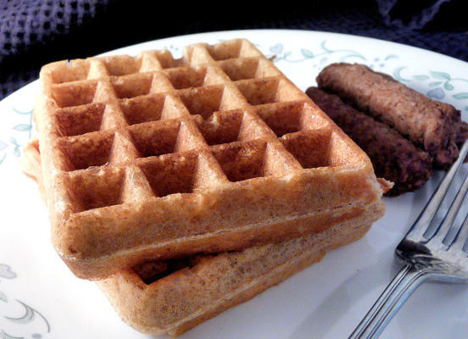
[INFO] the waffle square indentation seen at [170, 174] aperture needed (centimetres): 1.7
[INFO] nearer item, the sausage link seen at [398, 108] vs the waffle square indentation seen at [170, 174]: waffle square indentation
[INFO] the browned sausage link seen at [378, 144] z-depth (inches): 12.1
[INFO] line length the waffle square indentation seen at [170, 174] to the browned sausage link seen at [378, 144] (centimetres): 9.3
